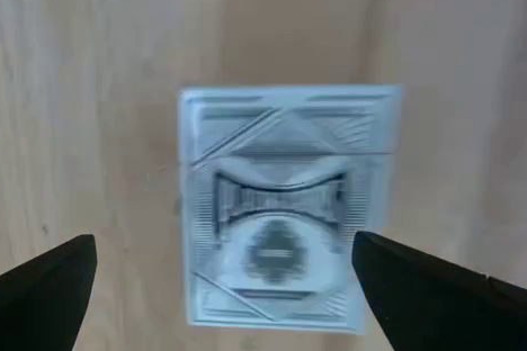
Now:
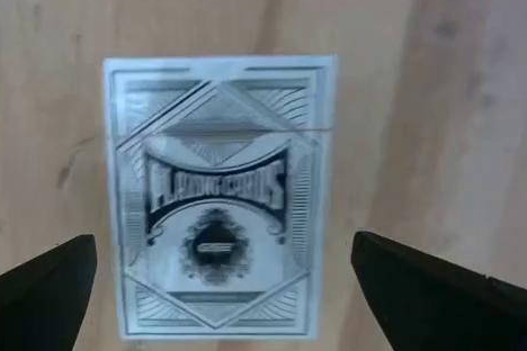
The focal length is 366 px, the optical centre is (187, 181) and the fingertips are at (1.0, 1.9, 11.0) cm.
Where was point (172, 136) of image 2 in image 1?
[241, 158]
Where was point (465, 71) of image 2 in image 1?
out of view
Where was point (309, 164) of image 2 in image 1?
[366, 183]
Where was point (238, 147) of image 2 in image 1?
[300, 168]
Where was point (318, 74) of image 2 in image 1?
[381, 103]
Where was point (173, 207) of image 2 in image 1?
[239, 218]
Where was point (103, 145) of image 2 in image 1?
[177, 165]
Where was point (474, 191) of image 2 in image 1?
out of view
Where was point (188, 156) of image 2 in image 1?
[254, 175]
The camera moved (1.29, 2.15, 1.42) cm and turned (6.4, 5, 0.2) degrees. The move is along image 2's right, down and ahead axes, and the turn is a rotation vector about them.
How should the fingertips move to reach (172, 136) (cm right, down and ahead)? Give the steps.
Match in image 1: (241, 158)
Lens distortion: small
With the camera's turn undone = (241, 158) rotated by (-6.4, -5, -0.2) degrees = (209, 199)
Parallax in y = 199 − 136 = 63 px
Pixels from centre = 199 − 181 = 18 px
Depth = (focal length × move down − pixels from centre × move ahead) / parallax = (366 × 2.15 − 18 × 1.42) / 63 = (786.9 − 25.56) / 63 = 761.34 / 63 = 12.1 cm
Right of the camera = (x − centre x) × depth / focal length = (172 − 187) × 12.1 / 366 = -0.5 cm
Down from the camera = (y − centre y) × depth / focal length = (136 − 181) × 12.1 / 366 = -1.5 cm
From the fingertips = (right, down, depth) − fingertips = (-0.5, -1.5, 12.1) − (1.0, 1.9, 11.0) = (-1.5, -3.4, 1.1) cm
Between the fingers? no
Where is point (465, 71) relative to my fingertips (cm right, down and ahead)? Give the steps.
Match in image 1: out of view, so can't triangulate
Depth ≈ 11.5 cm
Right of the camera ≈ 8.9 cm
Down from the camera ≈ -3.5 cm
From the fingertips = (right, down, depth) − fingertips = (8.9, -3.5, 11.5) − (1.0, 1.9, 11.0) = (7.9, -5.4, 0.5) cm
Between the fingers? no
